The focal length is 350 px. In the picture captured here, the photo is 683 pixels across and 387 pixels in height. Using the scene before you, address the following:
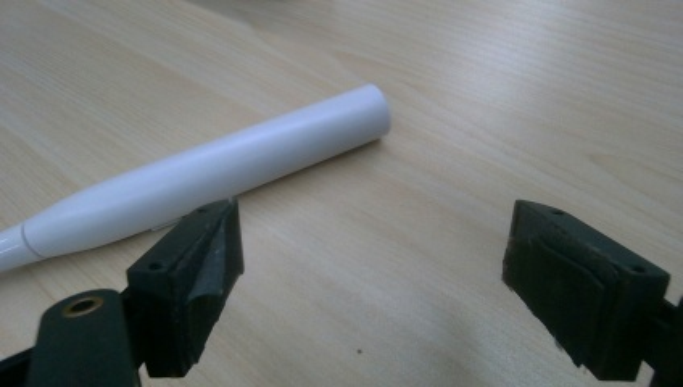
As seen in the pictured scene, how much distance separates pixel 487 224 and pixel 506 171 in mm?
32

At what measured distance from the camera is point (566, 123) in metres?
0.18

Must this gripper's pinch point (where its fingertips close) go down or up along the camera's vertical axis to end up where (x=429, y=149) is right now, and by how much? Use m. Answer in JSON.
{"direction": "up", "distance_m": 0.028}

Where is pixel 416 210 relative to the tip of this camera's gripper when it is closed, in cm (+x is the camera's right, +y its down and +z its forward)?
(2.4, 0.1, 4.1)

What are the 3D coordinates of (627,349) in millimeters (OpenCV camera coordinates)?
(53, 29, 64)

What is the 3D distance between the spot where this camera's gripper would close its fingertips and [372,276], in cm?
3.7

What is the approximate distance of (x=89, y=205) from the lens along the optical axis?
0.453ft

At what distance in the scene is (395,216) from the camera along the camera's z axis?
152 mm

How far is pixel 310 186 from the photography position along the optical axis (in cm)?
16.2

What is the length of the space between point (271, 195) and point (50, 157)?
0.12 meters

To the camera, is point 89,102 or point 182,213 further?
point 89,102

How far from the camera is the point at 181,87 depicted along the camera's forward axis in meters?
0.20

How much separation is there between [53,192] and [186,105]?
0.07 m

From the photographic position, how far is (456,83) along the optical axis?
0.20 meters

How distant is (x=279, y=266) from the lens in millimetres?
141

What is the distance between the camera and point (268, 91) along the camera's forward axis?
7.79 inches

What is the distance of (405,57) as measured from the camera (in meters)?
0.21

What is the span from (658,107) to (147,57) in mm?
293

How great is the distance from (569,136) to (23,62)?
0.32 m

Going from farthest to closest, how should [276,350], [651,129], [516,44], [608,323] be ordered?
[516,44], [651,129], [276,350], [608,323]

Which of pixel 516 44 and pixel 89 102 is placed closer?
pixel 89 102

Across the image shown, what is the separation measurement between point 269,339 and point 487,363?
7.7 centimetres

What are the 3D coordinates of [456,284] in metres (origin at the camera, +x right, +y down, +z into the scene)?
(0.045, 0.035, 0.135)

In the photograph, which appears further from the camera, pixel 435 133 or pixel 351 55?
pixel 351 55

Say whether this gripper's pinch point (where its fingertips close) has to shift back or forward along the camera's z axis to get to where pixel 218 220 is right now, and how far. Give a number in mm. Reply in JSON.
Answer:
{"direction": "back", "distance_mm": 31}

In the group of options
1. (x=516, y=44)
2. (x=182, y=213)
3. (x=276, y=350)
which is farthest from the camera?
(x=516, y=44)

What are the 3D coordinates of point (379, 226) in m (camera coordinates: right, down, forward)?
(0.016, 0.014, 0.150)
